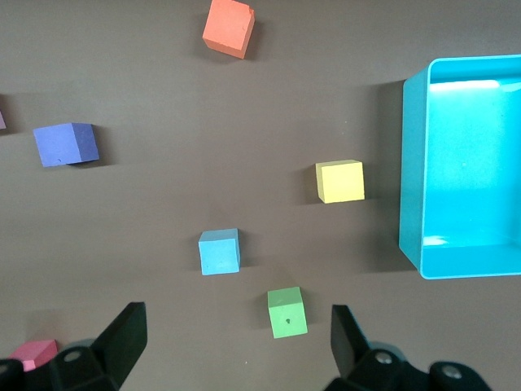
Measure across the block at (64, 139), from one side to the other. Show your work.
Real size: about 6.0 cm
Edge pixels: (62, 123), (69, 163)
Size in pixels = sqrt((69 - 62)^2 + (163 - 123)^2) = 41 px
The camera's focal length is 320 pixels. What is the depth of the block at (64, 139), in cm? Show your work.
Depth = focal length * real size / size in pixels = 320 * 6.0 / 41 = 46.8 cm
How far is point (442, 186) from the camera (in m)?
0.557
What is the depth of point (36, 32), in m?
0.514
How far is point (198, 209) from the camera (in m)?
0.568
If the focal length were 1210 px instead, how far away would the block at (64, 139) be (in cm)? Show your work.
Depth = focal length * real size / size in pixels = 1210 * 6.0 / 41 = 177.1 cm
